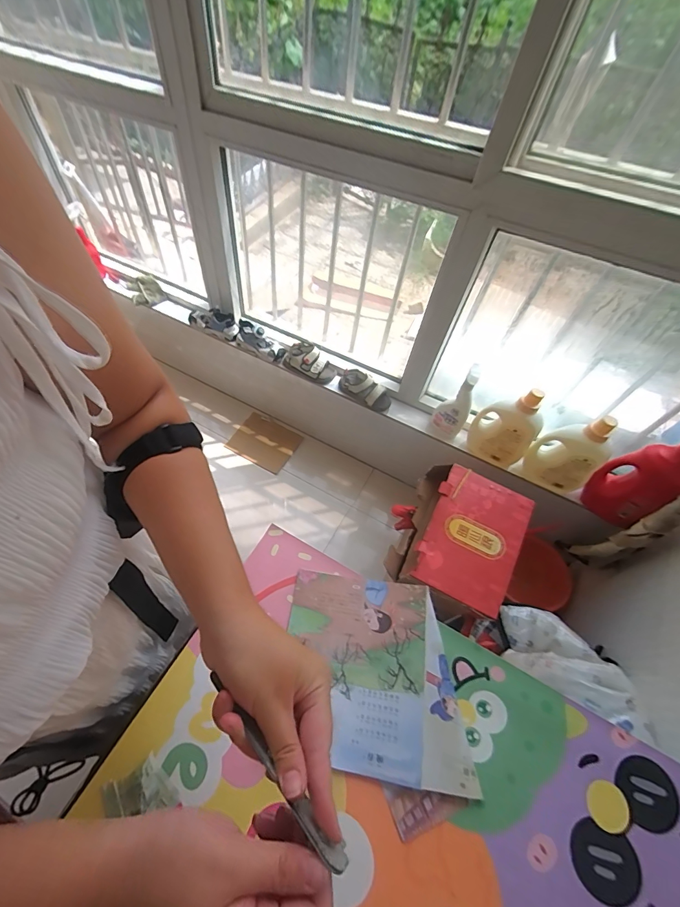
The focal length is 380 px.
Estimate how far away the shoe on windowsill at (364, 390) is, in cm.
133.8
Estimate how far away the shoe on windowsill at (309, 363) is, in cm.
138.8
